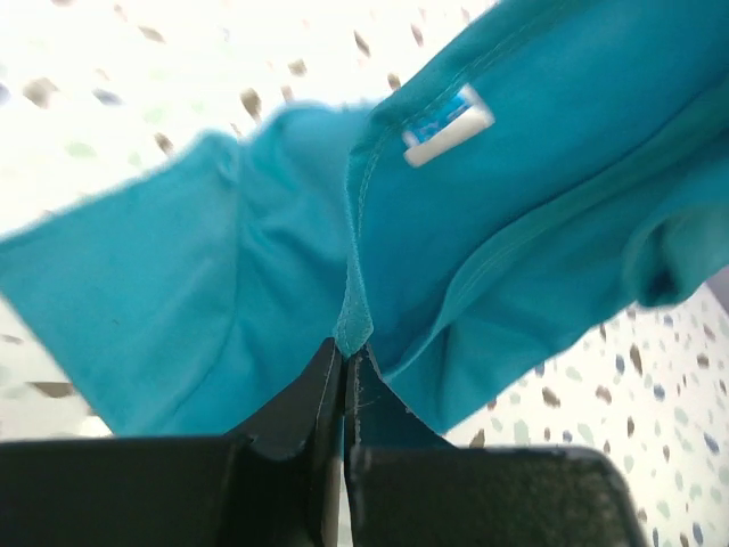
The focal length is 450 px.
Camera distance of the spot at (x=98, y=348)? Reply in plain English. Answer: The z-distance from the camera to the spot at (x=98, y=348) is 223 millimetres.
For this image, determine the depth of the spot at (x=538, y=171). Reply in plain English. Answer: Seen from the camera, the spot at (x=538, y=171) lies at a depth of 157 millimetres.
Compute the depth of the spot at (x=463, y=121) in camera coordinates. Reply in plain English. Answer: The z-distance from the camera to the spot at (x=463, y=121) is 147 millimetres.
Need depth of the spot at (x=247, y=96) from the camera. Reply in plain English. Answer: The distance from the camera to the spot at (x=247, y=96) comes out to 322 millimetres.
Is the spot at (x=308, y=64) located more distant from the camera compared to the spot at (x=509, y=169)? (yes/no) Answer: yes
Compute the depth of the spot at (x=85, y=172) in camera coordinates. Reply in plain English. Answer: The range from the camera to the spot at (x=85, y=172) is 253 millimetres.
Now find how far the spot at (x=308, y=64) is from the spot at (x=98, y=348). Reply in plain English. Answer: The straight-line distance between the spot at (x=98, y=348) and the spot at (x=308, y=64) is 265 millimetres.
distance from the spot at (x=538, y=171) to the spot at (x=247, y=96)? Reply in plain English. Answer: The spot at (x=247, y=96) lies at a distance from the spot at (x=538, y=171) of about 242 millimetres.
